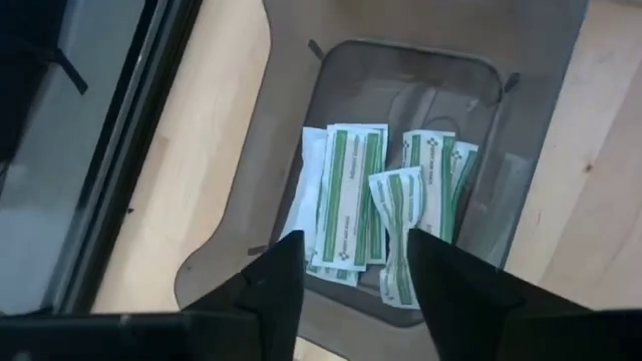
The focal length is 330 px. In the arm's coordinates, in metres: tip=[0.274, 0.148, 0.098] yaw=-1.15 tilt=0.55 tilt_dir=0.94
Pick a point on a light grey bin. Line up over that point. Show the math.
Light grey bin: at (428, 64)
Where the gripper would land: (384, 231)
Error right in the image ≈ 0.030 m
Error up in the image ≈ 0.105 m
Image right, in the arm's axes = (cos(yaw), sin(yaw)) = (cos(-1.15), sin(-1.15)) = (0.408, -0.913)
Image up, in the arm's axes = (-sin(yaw), cos(yaw)) = (0.913, 0.408)
Move = error right × image right + error up × image up = 0.030 × (0.408, -0.913) + 0.105 × (0.913, 0.408) = (0.108, 0.015) m
Target = tip + move = (0.274, 0.148) + (0.108, 0.015) = (0.382, 0.163) m
Distance to move = √(0.108² + 0.015²) = 0.109 m
Already lined up (within 0.02 m)? 0.109 ≥ 0.02, so no
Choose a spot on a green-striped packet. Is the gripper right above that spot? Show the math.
Green-striped packet: at (353, 145)
Where the gripper would land: (384, 231)
Error right in the image ≈ -0.018 m
Error up in the image ≈ 0.054 m
Image right, in the arm's axes = (cos(yaw), sin(yaw)) = (cos(-1.15), sin(-1.15)) = (0.408, -0.913)
Image up, in the arm's axes = (-sin(yaw), cos(yaw)) = (0.913, 0.408)
Move = error right × image right + error up × image up = -0.018 × (0.408, -0.913) + 0.054 × (0.913, 0.408) = (0.042, 0.038) m
Target = tip + move = (0.274, 0.148) + (0.042, 0.038) = (0.316, 0.186) m
Distance to move = √(0.042² + 0.038²) = 0.057 m
Lined up (within 0.02 m)? 0.057 ≥ 0.02, so no
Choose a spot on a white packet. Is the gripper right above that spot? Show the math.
White packet: at (395, 185)
Where the gripper would land: (384, 231)
Error right in the image ≈ 0.007 m
Error up in the image ≈ 0.028 m
Image right, in the arm's axes = (cos(yaw), sin(yaw)) = (cos(-1.15), sin(-1.15)) = (0.408, -0.913)
Image up, in the arm's axes = (-sin(yaw), cos(yaw)) = (0.913, 0.408)
Move = error right × image right + error up × image up = 0.007 × (0.408, -0.913) + 0.028 × (0.913, 0.408) = (0.028, 0.005) m
Target = tip + move = (0.274, 0.148) + (0.028, 0.005) = (0.302, 0.153) m
Distance to move = √(0.028² + 0.005²) = 0.028 m
Lined up (within 0.02 m)? 0.028 ≥ 0.02, so no
